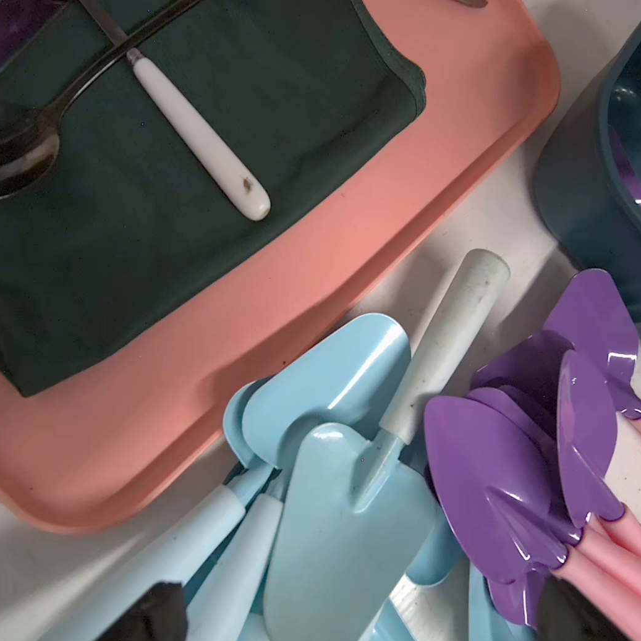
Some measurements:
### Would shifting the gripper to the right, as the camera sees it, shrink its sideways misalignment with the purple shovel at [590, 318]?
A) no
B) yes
B)

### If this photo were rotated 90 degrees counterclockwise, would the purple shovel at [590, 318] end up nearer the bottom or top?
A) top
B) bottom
A)

